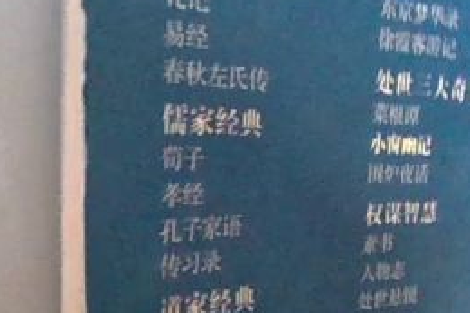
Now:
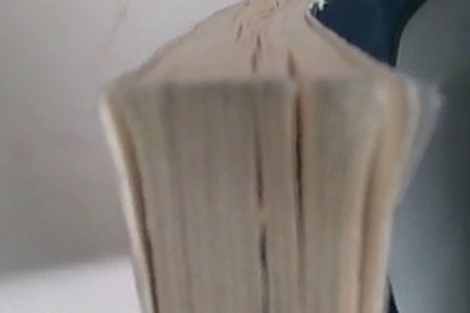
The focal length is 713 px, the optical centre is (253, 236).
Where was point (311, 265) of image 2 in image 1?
moved
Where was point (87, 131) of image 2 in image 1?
out of view
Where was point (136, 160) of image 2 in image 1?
moved
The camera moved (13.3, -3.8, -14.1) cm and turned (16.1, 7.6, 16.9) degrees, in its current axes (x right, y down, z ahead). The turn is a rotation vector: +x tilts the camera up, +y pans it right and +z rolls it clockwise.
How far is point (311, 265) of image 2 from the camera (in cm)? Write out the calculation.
Same point in image 1: it moved, so can't triangulate
Estimated depth: about 4.8 cm
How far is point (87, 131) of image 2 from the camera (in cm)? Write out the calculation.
Same point in image 1: out of view, so can't triangulate
Estimated depth: about 29.4 cm
